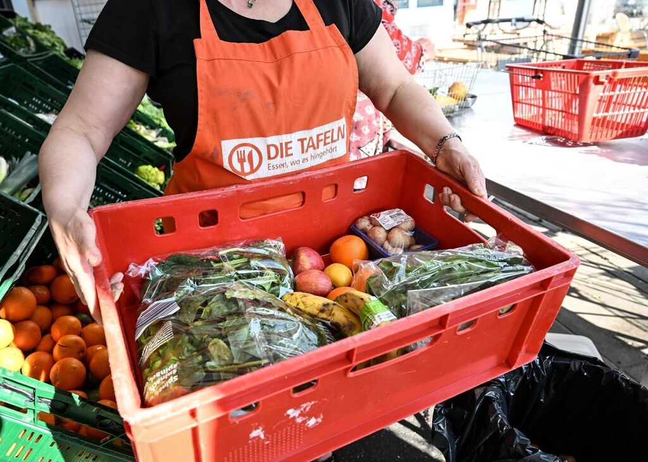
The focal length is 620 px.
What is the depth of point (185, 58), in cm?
100.0
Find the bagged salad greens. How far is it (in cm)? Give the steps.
Position in the image: (217, 318)
Edge pixels: (137, 345), (289, 289)
Span in pixels = √((289 − 137)² + (345 − 289)²) = 162 px
Real span ≈ 21.0 cm
Distance from the camera = focal length × real span / span in pixels = 620 × 21.0 / 162 = 80.4 cm
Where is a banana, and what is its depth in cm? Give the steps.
Position in the image: (325, 311)
Edge pixels: (286, 294), (361, 328)
Span in pixels = √((361 − 286)² + (328 − 294)²) = 82 px
Real span ≈ 11.3 cm
Distance from the camera = focal length × real span / span in pixels = 620 × 11.3 / 82 = 85.4 cm
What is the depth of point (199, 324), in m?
0.785
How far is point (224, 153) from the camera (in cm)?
105.9
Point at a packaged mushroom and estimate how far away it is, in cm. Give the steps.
Position in the image: (392, 233)
Edge pixels: (351, 226), (438, 242)
Span in pixels = √((438 − 351)² + (242 − 226)²) = 88 px
Real span ≈ 15.7 cm
Distance from the camera = focal length × real span / span in pixels = 620 × 15.7 / 88 = 110.6 cm
